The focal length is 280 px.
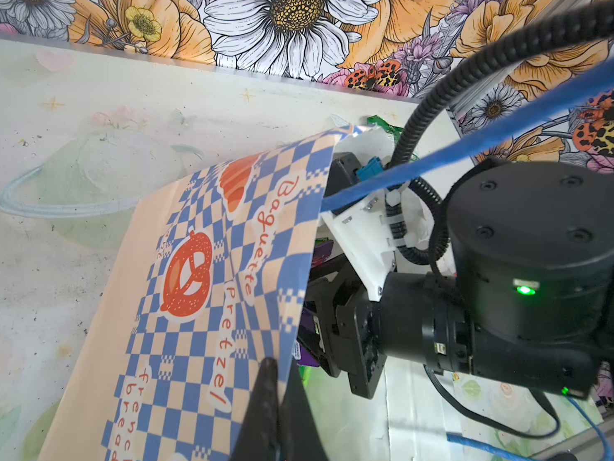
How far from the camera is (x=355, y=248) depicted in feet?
0.613

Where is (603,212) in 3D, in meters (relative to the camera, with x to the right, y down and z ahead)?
(0.106, -0.007, 0.113)

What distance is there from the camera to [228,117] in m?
0.513

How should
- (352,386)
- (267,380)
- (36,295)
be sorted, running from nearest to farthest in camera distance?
1. (267,380)
2. (352,386)
3. (36,295)

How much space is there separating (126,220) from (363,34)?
1.918 ft

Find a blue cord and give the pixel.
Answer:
(494, 135)

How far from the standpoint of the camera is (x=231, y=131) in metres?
0.502

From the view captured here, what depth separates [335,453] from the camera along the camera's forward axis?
373 mm

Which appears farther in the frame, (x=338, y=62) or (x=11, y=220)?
(x=338, y=62)

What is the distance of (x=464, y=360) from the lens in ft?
0.599

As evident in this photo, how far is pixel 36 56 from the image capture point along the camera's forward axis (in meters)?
0.408

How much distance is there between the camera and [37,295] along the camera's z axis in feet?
0.991

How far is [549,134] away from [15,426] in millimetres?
1032

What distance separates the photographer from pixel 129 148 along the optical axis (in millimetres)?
413

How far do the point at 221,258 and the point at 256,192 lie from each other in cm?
3.4

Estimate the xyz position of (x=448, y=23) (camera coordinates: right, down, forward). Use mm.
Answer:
(308, -428, 629)

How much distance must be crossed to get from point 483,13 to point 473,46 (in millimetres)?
81

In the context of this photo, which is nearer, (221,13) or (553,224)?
(553,224)
